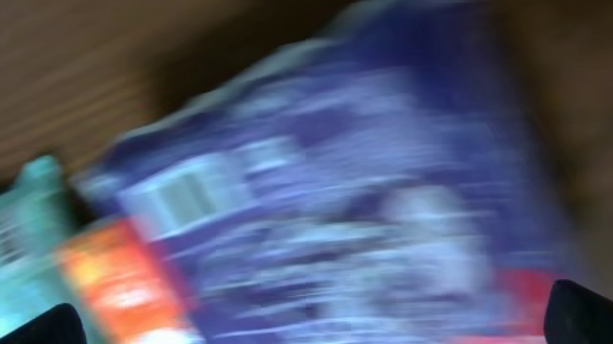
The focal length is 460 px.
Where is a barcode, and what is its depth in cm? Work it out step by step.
Location: (190, 195)
Edge pixels: (172, 168), (196, 225)
Size in the image = √((196 − 172)² + (225 − 168)²) = 62 px
Physical size ≈ 1.9 cm
Depth = focal length × physical size / size in the image = 460 × 1.9 / 62 = 14.1 cm
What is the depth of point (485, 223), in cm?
12.2
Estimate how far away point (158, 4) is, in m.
0.18
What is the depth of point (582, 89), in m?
0.15
